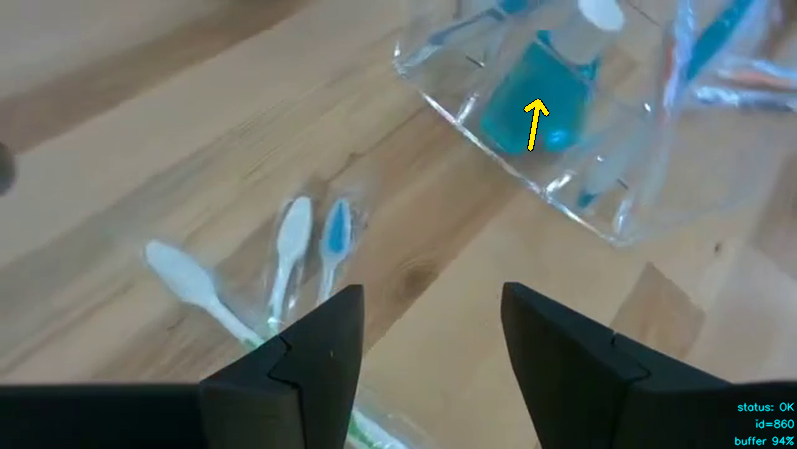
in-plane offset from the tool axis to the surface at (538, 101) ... 2.5in right and 1.8in up.
